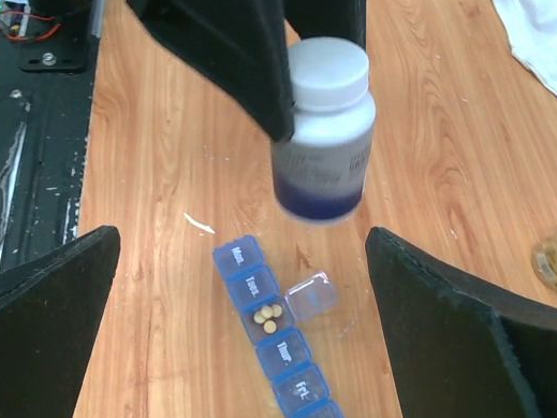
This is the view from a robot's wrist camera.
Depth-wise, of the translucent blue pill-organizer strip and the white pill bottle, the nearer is the white pill bottle.
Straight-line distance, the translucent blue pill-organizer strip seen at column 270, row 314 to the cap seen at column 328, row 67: 9.2 in.
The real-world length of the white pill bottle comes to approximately 3.5 in.
